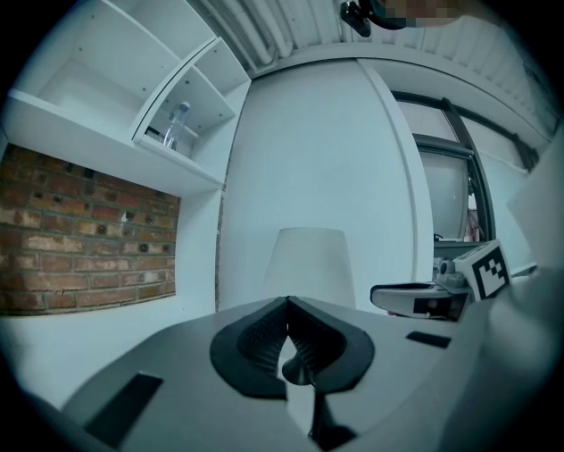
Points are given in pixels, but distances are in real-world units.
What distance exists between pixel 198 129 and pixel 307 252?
26.72 inches

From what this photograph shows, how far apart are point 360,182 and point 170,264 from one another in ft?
3.093

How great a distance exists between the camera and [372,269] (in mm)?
509

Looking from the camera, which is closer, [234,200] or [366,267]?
[366,267]

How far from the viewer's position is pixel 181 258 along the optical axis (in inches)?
17.61

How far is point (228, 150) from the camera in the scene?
1.381 ft

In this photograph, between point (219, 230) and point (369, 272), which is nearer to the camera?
point (369, 272)

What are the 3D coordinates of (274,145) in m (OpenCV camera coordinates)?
(-0.047, -0.488, 0.747)

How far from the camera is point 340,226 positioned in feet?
1.897

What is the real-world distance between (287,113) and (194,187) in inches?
30.77

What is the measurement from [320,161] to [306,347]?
2.395 feet

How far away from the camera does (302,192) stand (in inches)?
25.80

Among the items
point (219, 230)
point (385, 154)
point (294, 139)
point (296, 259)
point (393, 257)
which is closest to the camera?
point (296, 259)

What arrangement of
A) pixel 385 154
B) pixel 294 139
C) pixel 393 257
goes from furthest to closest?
pixel 294 139
pixel 385 154
pixel 393 257

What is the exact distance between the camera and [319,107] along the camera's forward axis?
0.687m

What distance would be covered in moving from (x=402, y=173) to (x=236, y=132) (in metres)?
1.095

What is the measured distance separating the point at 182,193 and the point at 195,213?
0.106 meters

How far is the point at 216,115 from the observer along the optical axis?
419mm

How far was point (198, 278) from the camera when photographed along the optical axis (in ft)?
1.334

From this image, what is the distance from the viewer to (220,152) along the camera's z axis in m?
0.426

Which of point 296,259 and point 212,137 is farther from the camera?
point 212,137

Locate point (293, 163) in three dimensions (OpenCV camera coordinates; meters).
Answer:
(0.059, -0.336, 0.692)

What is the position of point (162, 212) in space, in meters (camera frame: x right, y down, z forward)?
(-0.502, -0.061, 0.463)
